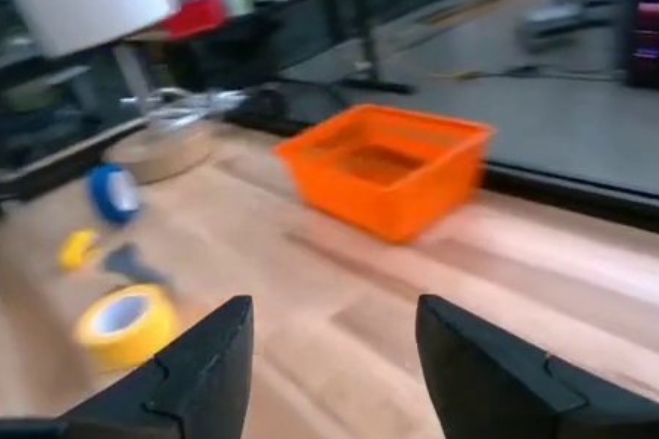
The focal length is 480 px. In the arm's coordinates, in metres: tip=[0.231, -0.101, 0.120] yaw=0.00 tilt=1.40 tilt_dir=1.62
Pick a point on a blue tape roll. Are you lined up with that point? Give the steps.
Blue tape roll: at (115, 199)
Spot straight below the gripper: below the image
Error right in the image ≈ -0.233 m
Error up in the image ≈ 0.357 m
Image right, in the arm's axes = (cos(yaw), sin(yaw)) = (cos(0.00), sin(0.00)) = (1.000, 0.000)
Image up, in the arm's axes = (-sin(yaw), cos(yaw)) = (0.000, 1.000)
Move = error right · image right + error up · image up = -0.233 · (1.000, 0.000) + 0.357 · (0.000, 1.000) = (-0.233, 0.357) m
Goal = tip + move = (0.231, -0.101) + (-0.233, 0.357) = (-0.002, 0.256) m
Length of the move = √((-0.233)² + 0.357²) = 0.426 m
Lined up (within 0.02 m)? 0.426 ≥ 0.02, so no
